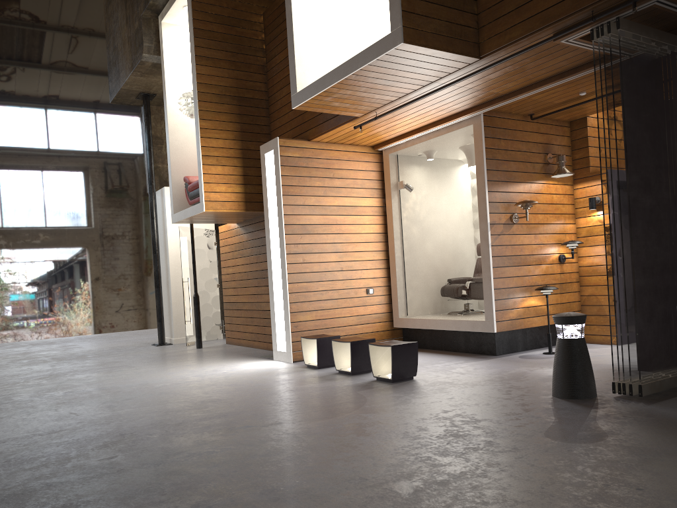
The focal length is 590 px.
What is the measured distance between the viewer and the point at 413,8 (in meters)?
5.06

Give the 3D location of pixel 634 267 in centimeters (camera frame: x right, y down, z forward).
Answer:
(231, -12, 457)

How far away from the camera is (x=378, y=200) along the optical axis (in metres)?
8.85

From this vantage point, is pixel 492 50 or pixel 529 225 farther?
pixel 529 225

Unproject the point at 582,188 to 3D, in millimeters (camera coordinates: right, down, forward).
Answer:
(3344, -1301, 8015)

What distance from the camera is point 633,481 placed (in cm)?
289

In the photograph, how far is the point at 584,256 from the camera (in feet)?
26.4

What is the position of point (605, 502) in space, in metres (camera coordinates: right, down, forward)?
(1.21, 0.99, 2.66)

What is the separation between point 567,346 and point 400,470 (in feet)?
7.33

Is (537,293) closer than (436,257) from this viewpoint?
Yes

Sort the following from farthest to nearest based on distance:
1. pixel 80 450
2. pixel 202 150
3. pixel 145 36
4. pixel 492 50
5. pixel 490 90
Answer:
pixel 145 36 > pixel 202 150 > pixel 490 90 > pixel 492 50 > pixel 80 450

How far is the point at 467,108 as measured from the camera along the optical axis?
7117 mm

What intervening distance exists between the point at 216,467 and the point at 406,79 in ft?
13.8

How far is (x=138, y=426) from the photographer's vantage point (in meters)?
4.77

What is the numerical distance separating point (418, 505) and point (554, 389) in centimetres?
257

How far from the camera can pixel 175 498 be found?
306cm

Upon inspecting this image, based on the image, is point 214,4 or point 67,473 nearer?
point 67,473

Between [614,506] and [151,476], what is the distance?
97.6 inches

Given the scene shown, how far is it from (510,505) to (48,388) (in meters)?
6.15

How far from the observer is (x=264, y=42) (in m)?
9.20

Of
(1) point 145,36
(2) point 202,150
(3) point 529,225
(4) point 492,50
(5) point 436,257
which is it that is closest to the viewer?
(4) point 492,50

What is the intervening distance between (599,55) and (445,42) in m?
1.31

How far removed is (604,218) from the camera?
476cm
